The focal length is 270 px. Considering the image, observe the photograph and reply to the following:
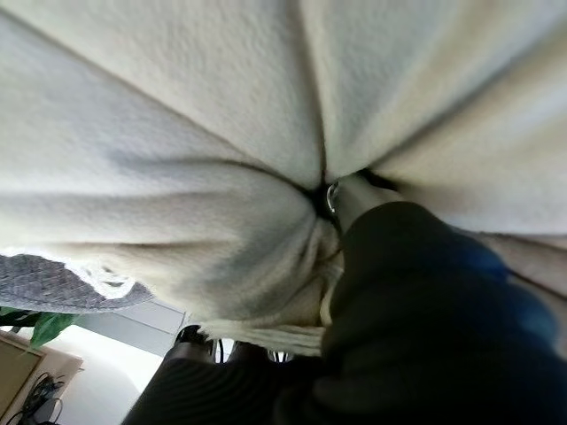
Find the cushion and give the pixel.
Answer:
[177, 132]

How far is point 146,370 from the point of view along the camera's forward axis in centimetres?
126.4

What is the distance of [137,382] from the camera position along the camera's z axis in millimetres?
1239
